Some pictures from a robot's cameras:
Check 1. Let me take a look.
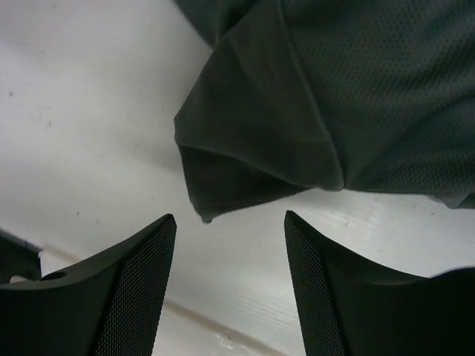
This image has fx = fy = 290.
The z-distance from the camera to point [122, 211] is 0.206 metres.
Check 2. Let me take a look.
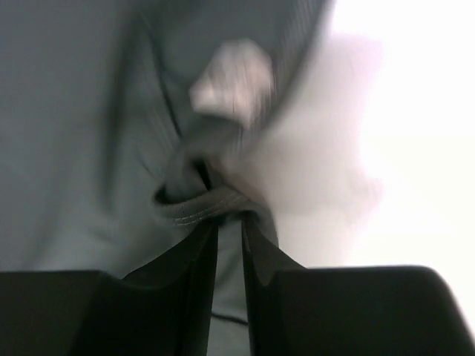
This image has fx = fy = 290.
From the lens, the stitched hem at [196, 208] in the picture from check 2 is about 0.155 metres away.
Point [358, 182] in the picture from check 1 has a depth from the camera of 0.111 metres.
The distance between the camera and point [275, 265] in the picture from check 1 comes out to 0.189 metres.
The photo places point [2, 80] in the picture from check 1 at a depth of 0.187 metres.
